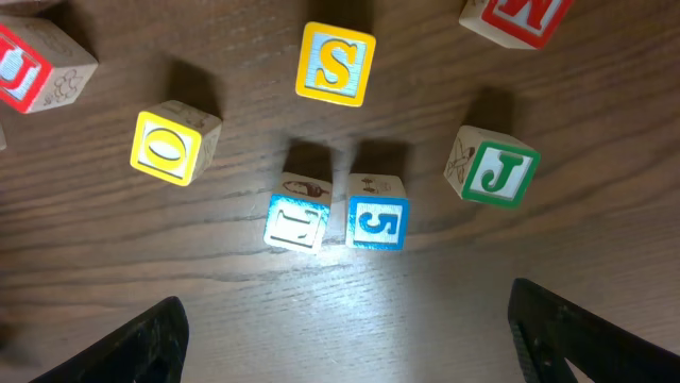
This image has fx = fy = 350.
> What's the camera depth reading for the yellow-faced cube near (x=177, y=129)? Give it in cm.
15.7 centimetres
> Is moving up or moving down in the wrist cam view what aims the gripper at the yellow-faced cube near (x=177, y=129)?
Up
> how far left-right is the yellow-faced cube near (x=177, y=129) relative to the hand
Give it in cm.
7.3 centimetres left
